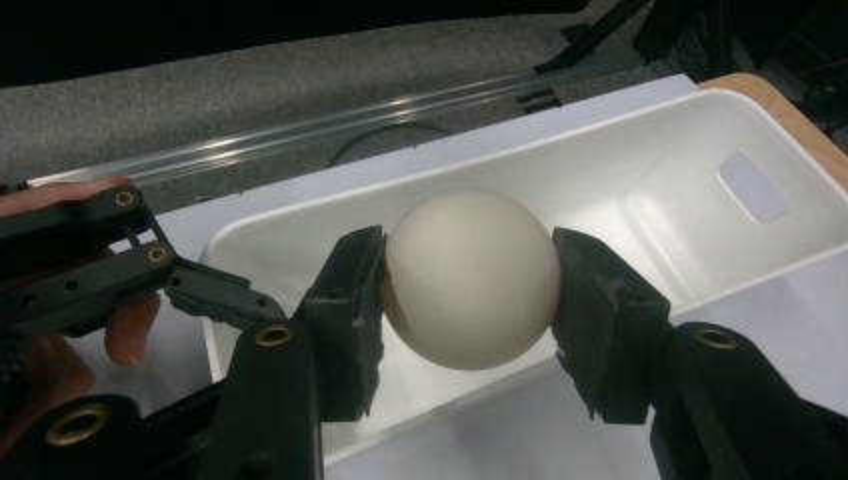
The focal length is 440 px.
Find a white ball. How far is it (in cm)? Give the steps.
Pixel: (471, 279)
Edges: (387, 269), (558, 291)
Size in the image = √((558 - 387)² + (291 - 269)²) = 172 px
Actual size ≈ 3.6 cm
Depth = focal length × actual size / size in the image = 440 × 3.6 / 172 = 9.2 cm
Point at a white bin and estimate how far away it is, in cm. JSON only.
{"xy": [689, 191], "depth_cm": 26.7}
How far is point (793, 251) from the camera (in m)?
0.214
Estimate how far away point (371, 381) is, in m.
0.084
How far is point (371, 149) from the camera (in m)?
1.234
